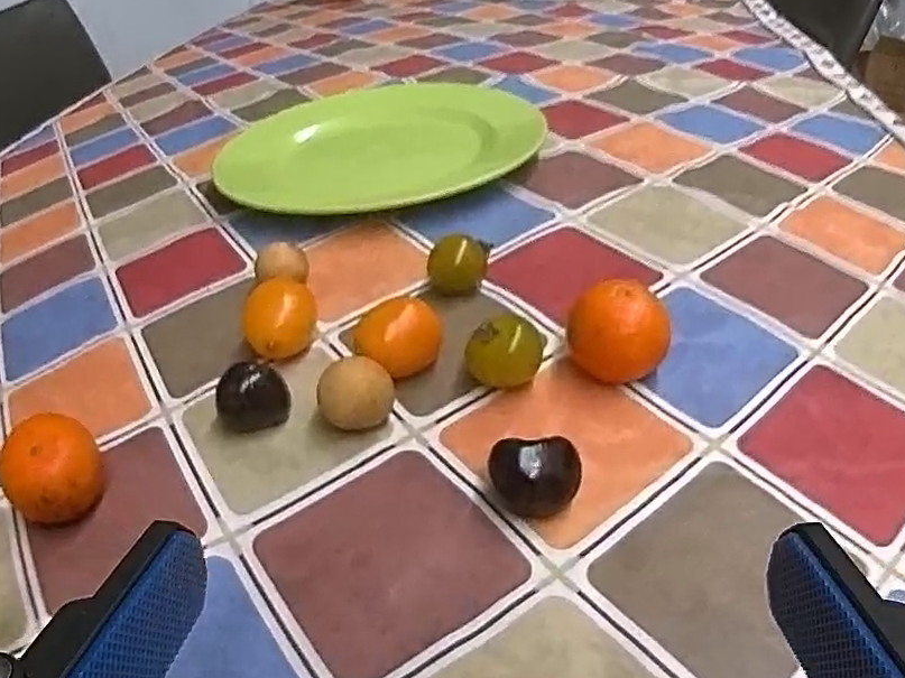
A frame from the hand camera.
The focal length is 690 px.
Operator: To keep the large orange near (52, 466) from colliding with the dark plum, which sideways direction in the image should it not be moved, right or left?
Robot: Right.
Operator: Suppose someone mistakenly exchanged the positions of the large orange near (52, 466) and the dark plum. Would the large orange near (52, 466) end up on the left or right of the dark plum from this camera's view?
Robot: Right.
